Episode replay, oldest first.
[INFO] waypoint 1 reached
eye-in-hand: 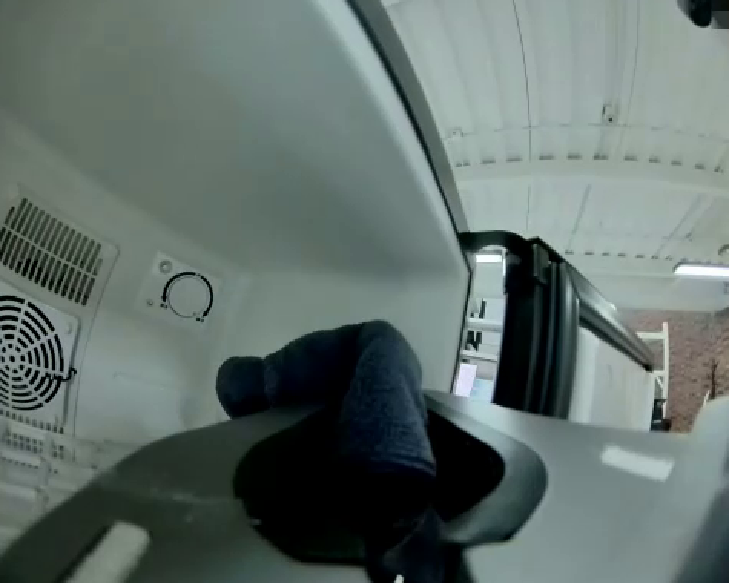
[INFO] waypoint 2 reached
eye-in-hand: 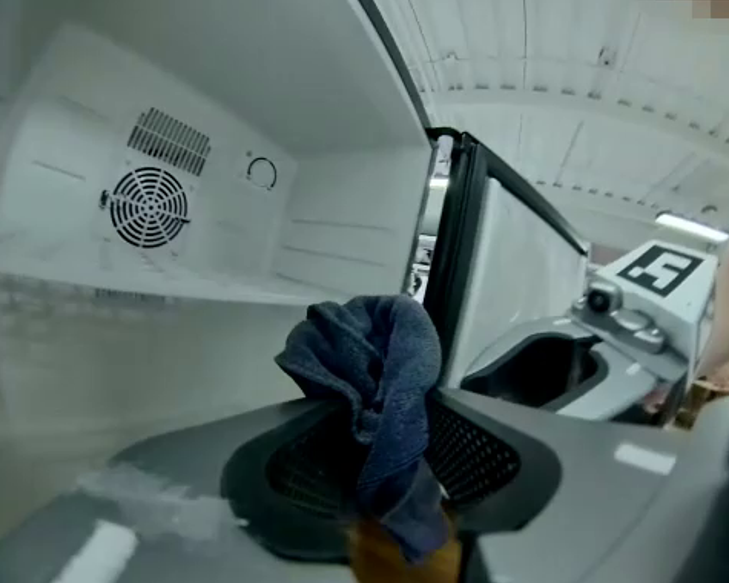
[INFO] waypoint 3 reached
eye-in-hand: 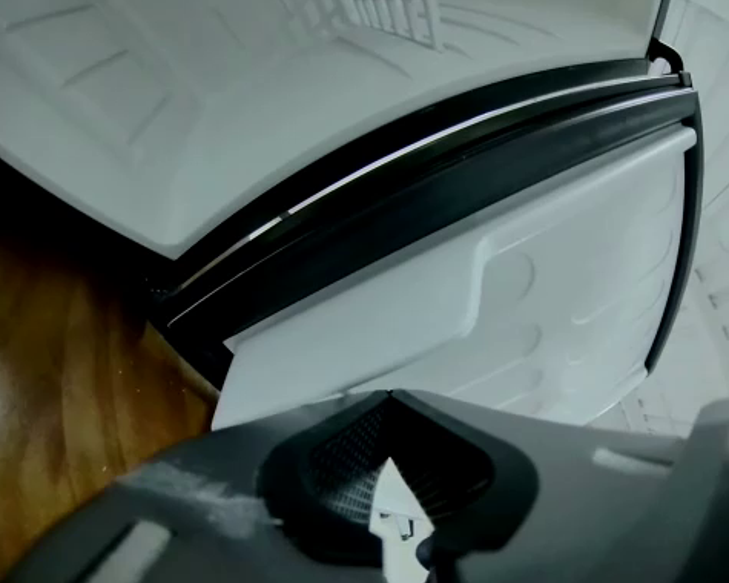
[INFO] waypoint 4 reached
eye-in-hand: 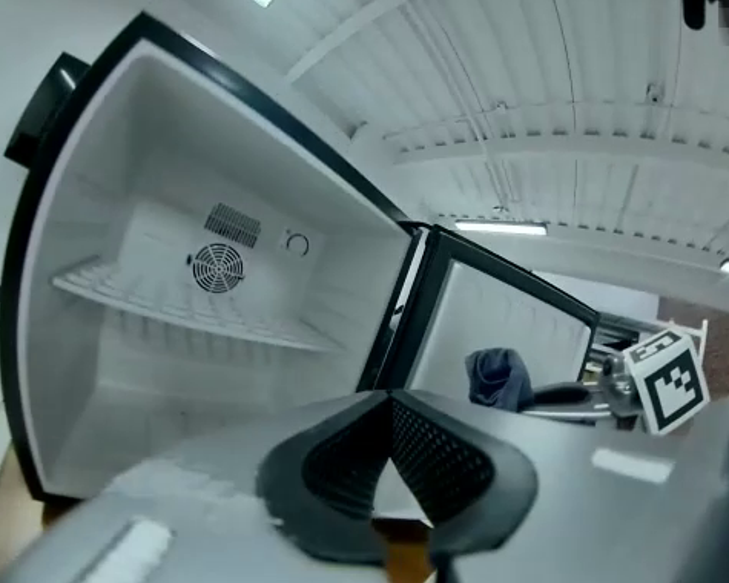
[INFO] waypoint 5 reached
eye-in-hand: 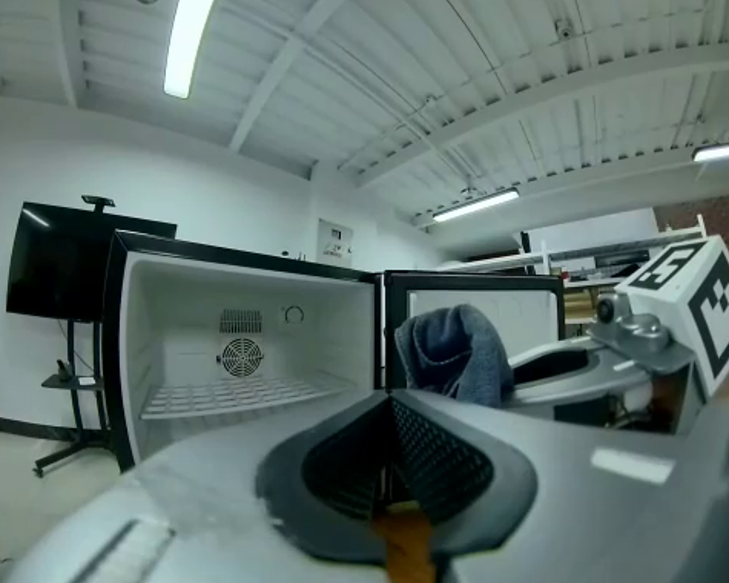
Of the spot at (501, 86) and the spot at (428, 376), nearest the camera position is the spot at (428, 376).
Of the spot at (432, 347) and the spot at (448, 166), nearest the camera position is the spot at (432, 347).
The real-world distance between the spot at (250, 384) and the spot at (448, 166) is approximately 289.2 cm.
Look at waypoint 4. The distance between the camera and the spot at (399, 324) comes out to 30.8 cm.
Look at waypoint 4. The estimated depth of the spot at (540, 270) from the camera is 291.0 cm.
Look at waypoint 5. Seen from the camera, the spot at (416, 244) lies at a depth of 373.2 cm.
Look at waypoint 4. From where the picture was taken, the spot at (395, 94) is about 169.2 cm away.
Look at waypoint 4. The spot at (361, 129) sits 223.9 cm from the camera.
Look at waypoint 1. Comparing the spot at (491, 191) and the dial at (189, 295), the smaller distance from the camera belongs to the dial at (189, 295).
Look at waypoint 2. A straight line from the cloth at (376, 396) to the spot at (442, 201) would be 22.9 cm long.
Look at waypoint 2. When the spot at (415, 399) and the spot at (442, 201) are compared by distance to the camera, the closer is the spot at (415, 399).
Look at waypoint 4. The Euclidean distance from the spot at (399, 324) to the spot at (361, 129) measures 267.8 cm.
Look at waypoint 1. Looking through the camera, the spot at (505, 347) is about 11.0 cm away.
